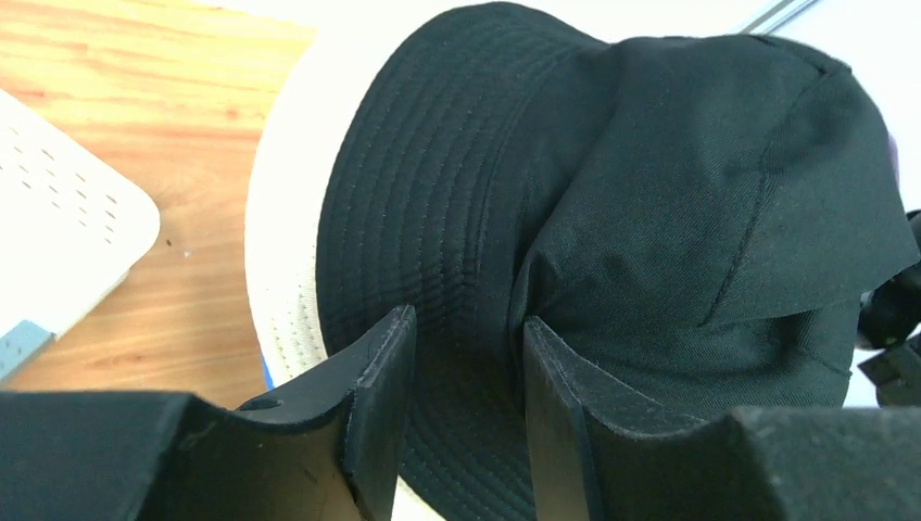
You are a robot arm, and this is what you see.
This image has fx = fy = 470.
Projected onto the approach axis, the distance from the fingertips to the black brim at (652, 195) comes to 19 mm.
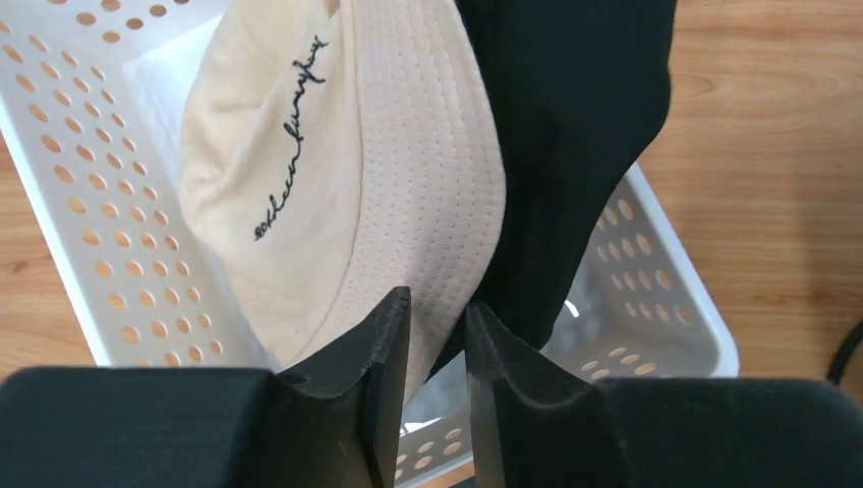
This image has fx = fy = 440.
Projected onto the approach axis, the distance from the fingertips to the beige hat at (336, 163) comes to 46 mm.
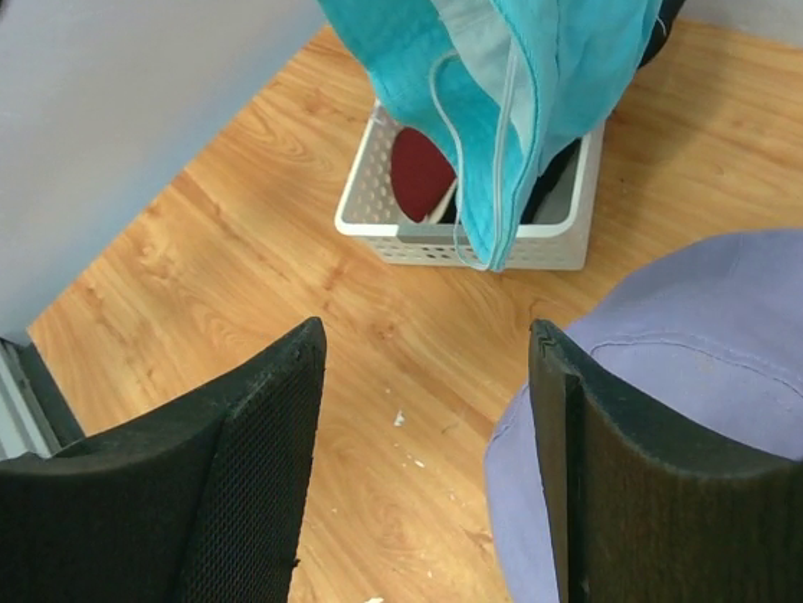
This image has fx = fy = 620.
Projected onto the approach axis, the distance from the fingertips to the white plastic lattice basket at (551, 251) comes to 237 mm.
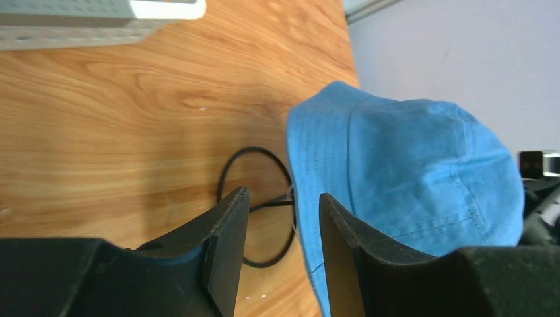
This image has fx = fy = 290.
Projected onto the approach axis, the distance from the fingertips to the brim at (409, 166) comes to 43 mm.
